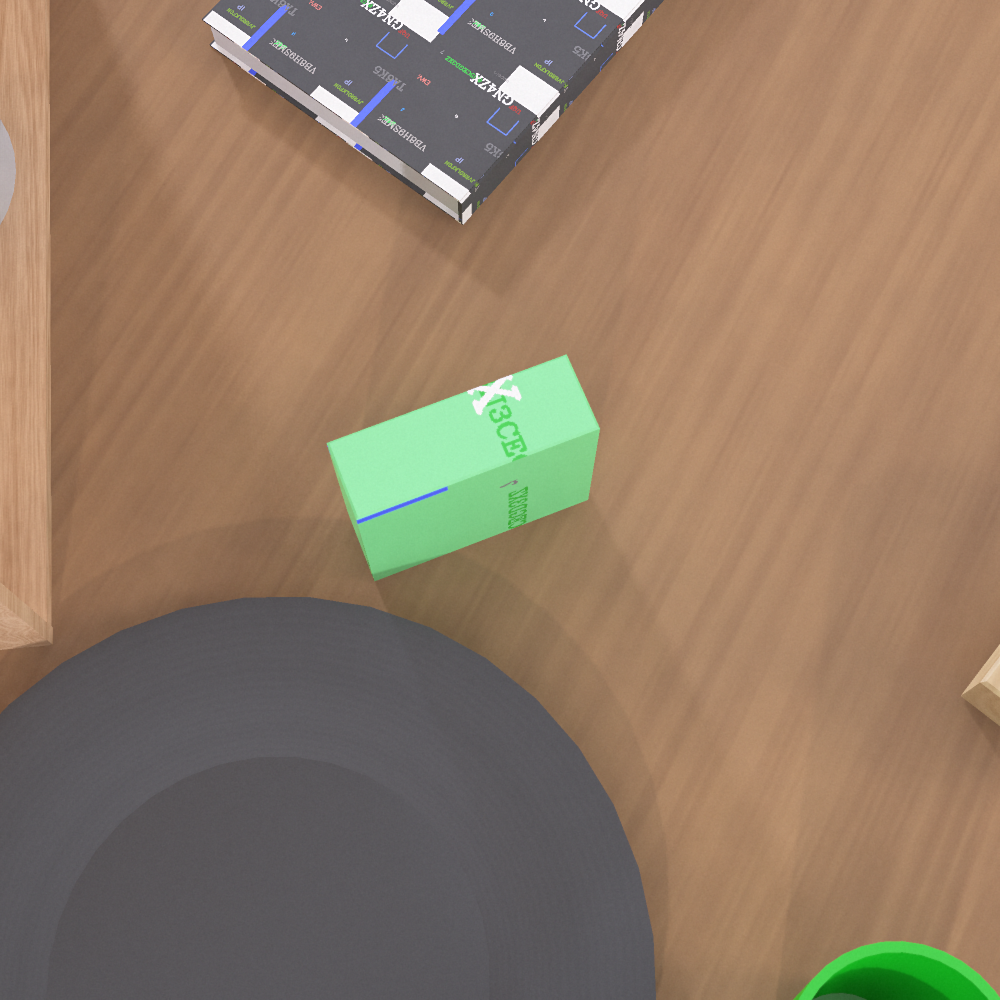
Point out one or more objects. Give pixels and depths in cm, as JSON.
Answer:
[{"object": "box", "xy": [468, 466], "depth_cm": 49.4}]

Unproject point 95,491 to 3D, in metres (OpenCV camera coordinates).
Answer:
(-0.150, -0.003, 0.570)

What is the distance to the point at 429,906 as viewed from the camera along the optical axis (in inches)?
20.41

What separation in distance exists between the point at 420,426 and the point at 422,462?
12 mm

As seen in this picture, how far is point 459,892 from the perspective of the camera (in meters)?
0.52

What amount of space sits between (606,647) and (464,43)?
0.810 feet

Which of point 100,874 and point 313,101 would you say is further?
point 313,101

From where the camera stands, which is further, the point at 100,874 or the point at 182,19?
the point at 182,19

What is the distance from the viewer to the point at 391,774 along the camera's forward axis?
1.742ft

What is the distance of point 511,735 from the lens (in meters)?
0.53

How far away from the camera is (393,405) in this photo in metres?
0.58

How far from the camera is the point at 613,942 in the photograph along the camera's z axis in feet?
1.65

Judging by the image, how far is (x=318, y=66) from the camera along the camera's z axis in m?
0.61

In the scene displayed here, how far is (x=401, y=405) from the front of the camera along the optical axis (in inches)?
22.85

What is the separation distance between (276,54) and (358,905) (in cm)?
32.8

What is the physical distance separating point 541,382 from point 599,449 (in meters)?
0.08

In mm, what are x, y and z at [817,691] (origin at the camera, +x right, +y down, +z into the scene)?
(113, 68, 546)

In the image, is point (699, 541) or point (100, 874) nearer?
point (100, 874)
